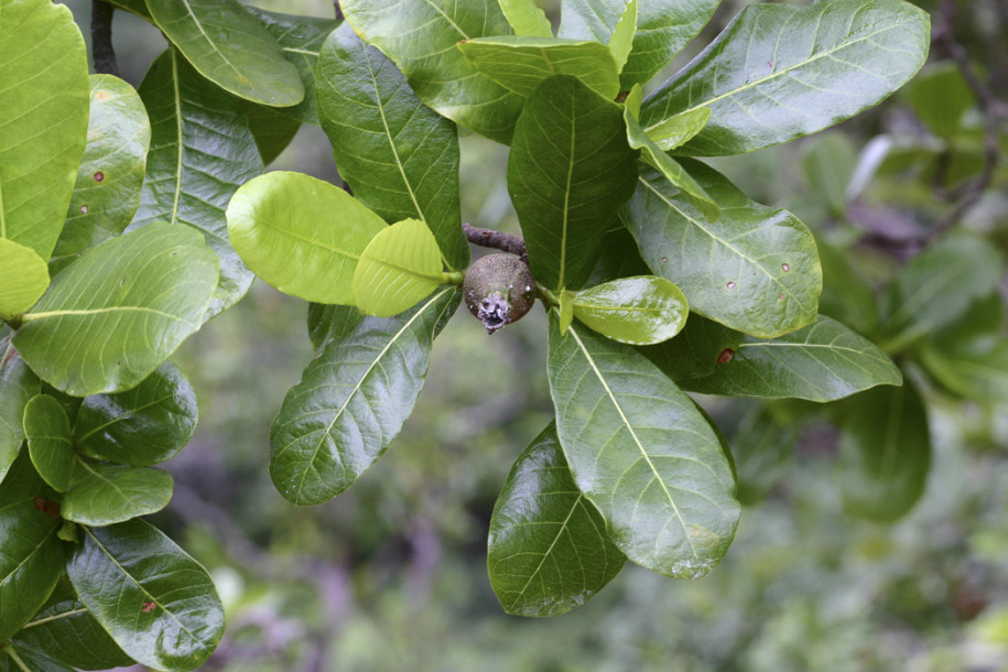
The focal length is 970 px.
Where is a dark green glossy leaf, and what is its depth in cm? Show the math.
Location: (197, 163)
Endpoints: (171, 49), (228, 306)
Apparent size = √((228 - 171)² + (306 - 49)²) = 263 px
Actual size ≈ 9.9 cm
Depth = focal length · actual size / apparent size = 970 · 9.9 / 263 = 36.5 cm
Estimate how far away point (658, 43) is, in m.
0.341
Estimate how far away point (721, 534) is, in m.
0.305
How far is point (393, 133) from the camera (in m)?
0.345
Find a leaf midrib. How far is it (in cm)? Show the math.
Location: (780, 71)
Endpoints: (648, 128), (906, 22)
Apparent size = √((906 - 648)² + (128 - 22)²) = 279 px
Actual size ≈ 9.9 cm
Depth = focal length · actual size / apparent size = 970 · 9.9 / 279 = 34.4 cm
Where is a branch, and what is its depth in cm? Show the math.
Location: (496, 240)
Endpoints: (462, 228), (528, 252)
Apparent size = √((528 - 462)² + (252 - 228)²) = 70 px
Actual size ≈ 2.8 cm
Depth = focal length · actual size / apparent size = 970 · 2.8 / 70 = 38.8 cm
